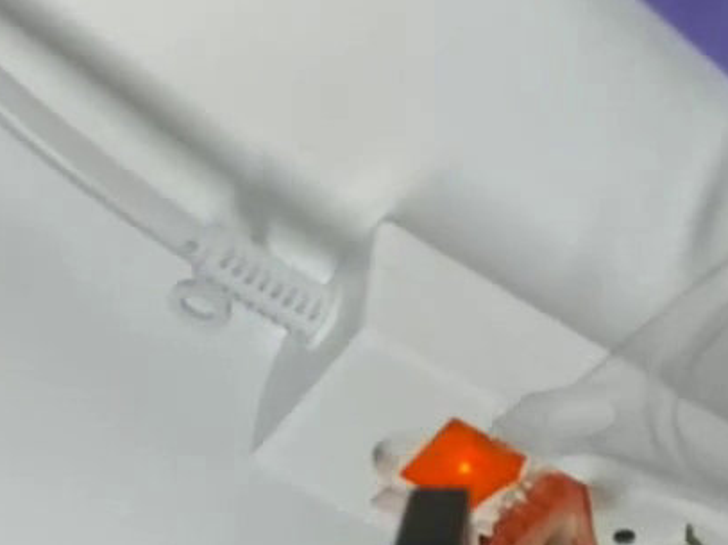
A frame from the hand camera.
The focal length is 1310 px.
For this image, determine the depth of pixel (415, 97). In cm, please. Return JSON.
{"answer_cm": 27.3}
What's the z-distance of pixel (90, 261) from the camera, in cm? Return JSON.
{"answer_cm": 30.6}
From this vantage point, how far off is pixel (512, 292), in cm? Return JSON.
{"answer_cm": 27.9}
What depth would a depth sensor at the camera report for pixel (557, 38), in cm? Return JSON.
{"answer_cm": 26.2}
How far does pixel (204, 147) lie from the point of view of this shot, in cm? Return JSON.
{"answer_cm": 28.6}
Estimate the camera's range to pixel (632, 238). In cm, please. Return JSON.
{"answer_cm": 28.8}
